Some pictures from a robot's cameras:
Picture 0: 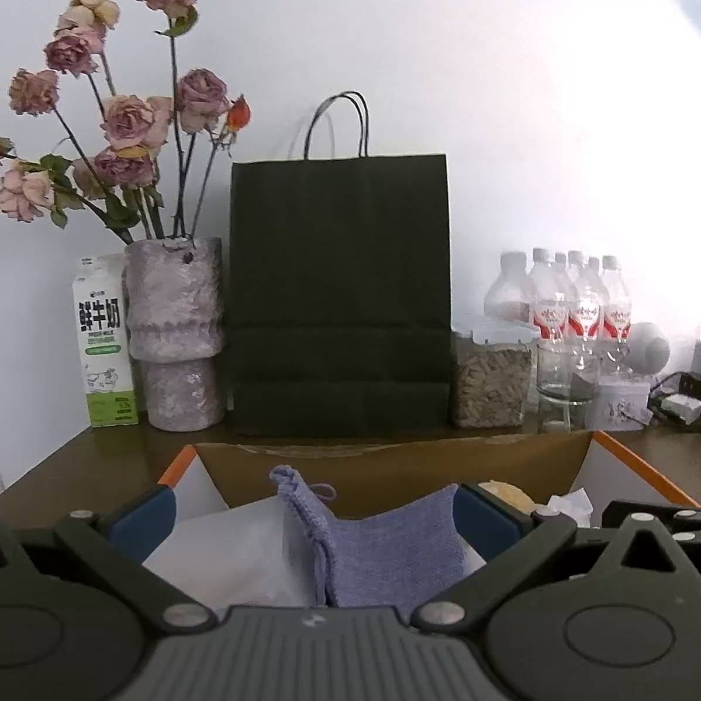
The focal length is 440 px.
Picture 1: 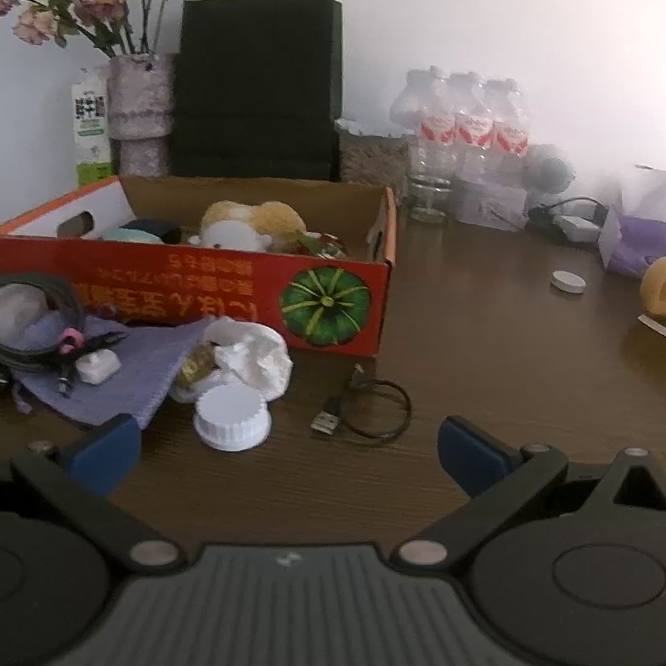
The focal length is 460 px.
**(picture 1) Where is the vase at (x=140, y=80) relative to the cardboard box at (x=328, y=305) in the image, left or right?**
Left.

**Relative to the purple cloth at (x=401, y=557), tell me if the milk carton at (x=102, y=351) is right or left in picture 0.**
Left.

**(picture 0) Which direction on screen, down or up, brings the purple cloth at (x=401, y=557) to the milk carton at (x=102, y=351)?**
Up.

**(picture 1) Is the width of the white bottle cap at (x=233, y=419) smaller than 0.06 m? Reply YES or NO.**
YES.

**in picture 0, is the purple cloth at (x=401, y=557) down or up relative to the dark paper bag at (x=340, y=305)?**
Down.

